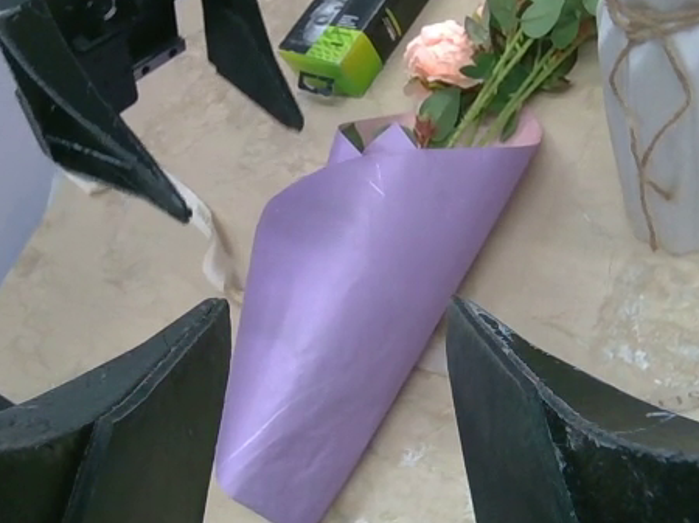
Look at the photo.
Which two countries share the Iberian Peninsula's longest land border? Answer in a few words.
Spain and Portugal
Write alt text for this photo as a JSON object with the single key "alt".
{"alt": "Peach flowers in purple wrapping lie on a beige surface between dark gripper fingers."}
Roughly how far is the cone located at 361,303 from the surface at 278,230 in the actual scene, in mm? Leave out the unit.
87
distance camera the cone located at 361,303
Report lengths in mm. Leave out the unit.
428
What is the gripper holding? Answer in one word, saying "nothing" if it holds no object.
Nothing
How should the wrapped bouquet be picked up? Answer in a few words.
Gently, without crushing the stems
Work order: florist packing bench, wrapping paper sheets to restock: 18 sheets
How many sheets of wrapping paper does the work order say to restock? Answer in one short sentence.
The work order says to restock 18 sheets.
